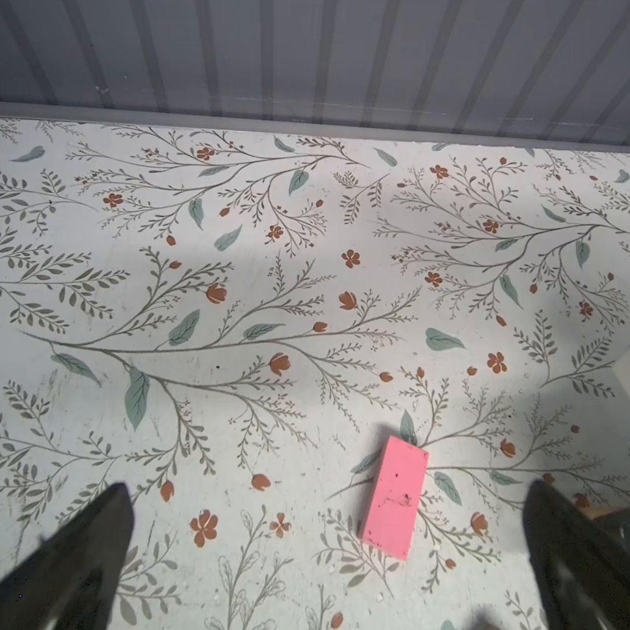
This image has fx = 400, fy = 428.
Query: The pink block at (391, 519): left or right of the hand?
Result: Right
Query: How far is the pink block at (391, 519) from me, looking through this camera?
Result: 9.4 in
Query: Relative to the claw's center line in the wrist camera, how far up or down is the pink block at (391, 519)?
Result: Down 5.5 in
